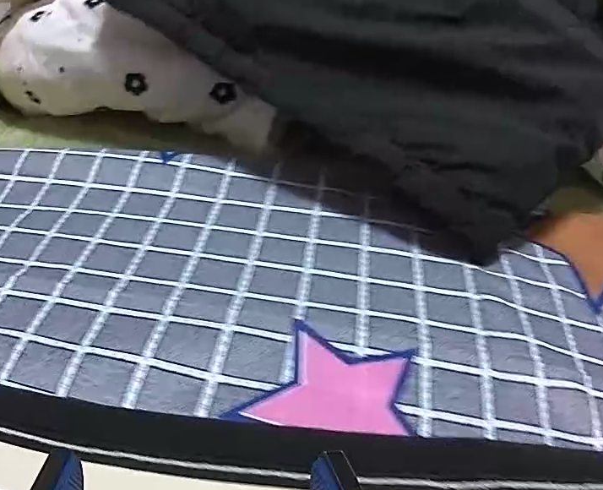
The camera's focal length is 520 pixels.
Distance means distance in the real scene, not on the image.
the spot at (222, 43)–the spot at (30, 57) distance: 0.273m
distance camera to the spot at (326, 292): 0.371m
the spot at (363, 446) z distance from camera: 0.242m
depth reading for the spot at (322, 240): 0.423m
nearer of the spot at (57, 197) and the spot at (30, 57): the spot at (57, 197)
range to the spot at (222, 43): 0.439m
